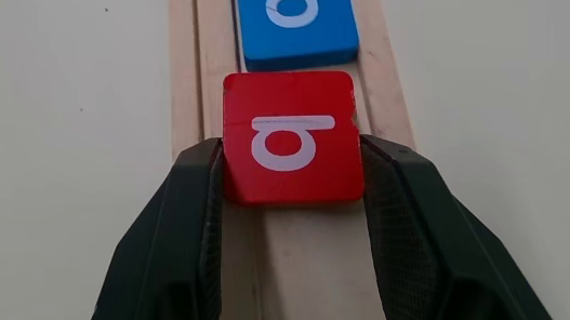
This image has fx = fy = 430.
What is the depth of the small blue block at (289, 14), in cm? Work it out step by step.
Actual size: about 3.0 cm
Endpoints: (240, 21), (350, 7)
Size in the image = sqrt((350 - 240)^2 + (21 - 7)^2) = 111 px
Depth = focal length * actual size / size in the image = 430 * 3.0 / 111 = 11.6 cm
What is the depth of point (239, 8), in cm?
11.7
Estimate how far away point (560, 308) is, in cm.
10.1
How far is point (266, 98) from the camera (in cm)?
10.1
